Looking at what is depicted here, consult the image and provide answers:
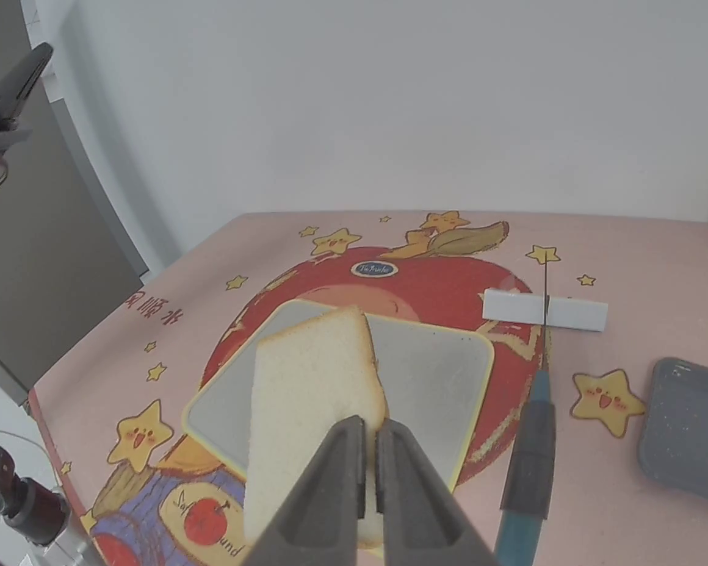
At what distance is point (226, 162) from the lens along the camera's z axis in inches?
27.06

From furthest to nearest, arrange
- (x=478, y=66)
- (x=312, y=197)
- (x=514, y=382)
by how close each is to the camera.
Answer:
(x=312, y=197), (x=478, y=66), (x=514, y=382)

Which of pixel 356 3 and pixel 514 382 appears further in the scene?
pixel 356 3

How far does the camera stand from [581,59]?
27.8 cm

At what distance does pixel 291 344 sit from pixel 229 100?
0.665 metres

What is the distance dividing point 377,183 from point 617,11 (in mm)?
436

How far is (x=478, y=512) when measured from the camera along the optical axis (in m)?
0.182

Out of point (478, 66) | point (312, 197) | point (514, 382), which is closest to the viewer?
point (514, 382)

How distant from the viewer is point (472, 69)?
1.170 ft

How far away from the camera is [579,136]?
1.084 ft

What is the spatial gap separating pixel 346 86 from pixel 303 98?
3.63 inches

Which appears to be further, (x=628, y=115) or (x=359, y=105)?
(x=359, y=105)

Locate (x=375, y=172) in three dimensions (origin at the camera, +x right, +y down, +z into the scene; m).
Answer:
(0.035, -0.188, 0.520)

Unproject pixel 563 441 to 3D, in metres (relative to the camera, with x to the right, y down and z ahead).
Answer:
(0.161, 0.126, 0.203)

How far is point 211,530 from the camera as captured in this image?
0.216m

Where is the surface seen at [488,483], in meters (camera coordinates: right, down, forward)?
(0.095, 0.147, 0.198)

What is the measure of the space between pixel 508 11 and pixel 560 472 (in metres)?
0.499

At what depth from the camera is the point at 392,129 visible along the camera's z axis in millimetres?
463

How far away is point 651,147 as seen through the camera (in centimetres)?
28.3

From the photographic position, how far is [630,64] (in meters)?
0.248

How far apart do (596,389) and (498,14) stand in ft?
1.459

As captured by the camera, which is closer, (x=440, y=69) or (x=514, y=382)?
(x=514, y=382)

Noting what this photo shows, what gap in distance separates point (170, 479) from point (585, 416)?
1.264ft
